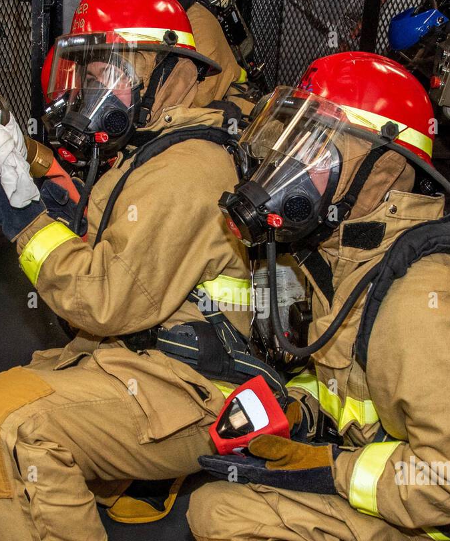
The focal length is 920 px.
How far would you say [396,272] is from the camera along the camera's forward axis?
255cm

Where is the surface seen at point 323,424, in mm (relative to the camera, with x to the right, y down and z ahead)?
(333, 520, 3090)

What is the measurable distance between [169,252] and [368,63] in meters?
0.82

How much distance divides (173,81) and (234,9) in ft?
9.41

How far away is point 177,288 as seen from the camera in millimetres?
2938

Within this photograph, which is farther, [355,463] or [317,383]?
[317,383]

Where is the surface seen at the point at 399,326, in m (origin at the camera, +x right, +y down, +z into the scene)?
(0.47, 0.15, 2.48)

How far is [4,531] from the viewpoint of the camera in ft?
8.70

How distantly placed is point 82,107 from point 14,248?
2987 millimetres

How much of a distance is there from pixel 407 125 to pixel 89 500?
1462 millimetres

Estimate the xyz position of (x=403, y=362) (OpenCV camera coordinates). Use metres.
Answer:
(0.48, 0.24, 2.45)

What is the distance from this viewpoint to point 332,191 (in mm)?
2686

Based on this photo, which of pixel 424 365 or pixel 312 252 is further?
pixel 312 252

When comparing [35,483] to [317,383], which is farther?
[317,383]

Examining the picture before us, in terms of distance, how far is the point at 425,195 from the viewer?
273 centimetres

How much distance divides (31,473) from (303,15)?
200 inches

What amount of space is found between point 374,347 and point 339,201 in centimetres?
46

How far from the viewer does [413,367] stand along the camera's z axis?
243 centimetres

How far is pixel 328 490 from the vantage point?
268 centimetres

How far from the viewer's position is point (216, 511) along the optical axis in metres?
2.78

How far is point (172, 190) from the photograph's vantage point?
9.46 feet
